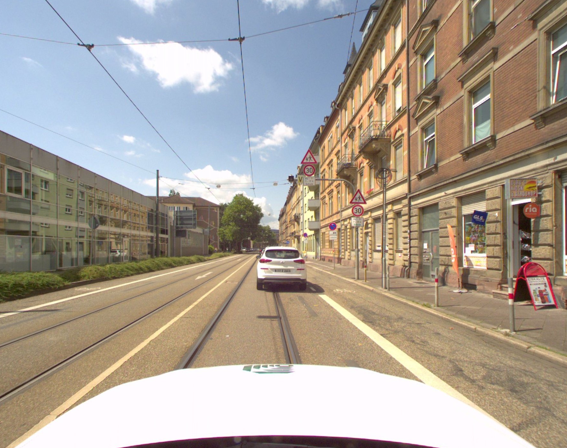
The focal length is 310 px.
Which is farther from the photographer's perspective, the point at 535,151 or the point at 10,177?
the point at 10,177

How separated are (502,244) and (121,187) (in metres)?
27.9

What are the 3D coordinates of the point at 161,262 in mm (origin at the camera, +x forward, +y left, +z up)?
(23399, 9560, -2979)

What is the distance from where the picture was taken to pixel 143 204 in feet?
107

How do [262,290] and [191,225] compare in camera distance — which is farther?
[191,225]

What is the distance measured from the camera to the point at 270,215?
220 feet

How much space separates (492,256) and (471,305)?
2609 millimetres

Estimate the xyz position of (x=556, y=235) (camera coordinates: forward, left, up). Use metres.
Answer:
(8.10, -6.69, -0.31)

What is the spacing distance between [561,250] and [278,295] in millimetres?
7482

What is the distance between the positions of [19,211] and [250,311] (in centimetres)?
1546

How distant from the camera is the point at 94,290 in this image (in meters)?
11.1

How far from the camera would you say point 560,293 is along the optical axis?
7.74 metres

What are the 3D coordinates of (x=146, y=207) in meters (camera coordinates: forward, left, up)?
(33.43, 15.12, 1.73)

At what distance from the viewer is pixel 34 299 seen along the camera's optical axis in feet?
29.0

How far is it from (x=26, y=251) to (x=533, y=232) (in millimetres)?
22025

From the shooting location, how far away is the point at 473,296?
9.92m

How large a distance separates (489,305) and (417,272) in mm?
6302

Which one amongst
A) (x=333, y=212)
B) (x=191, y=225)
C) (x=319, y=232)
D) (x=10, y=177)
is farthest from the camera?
(x=191, y=225)

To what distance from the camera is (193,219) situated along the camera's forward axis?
1697 inches

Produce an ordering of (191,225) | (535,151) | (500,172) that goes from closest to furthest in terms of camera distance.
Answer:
(535,151)
(500,172)
(191,225)

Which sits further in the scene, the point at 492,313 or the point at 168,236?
the point at 168,236

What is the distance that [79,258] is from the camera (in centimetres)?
2102

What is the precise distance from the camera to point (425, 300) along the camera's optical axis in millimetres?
9154
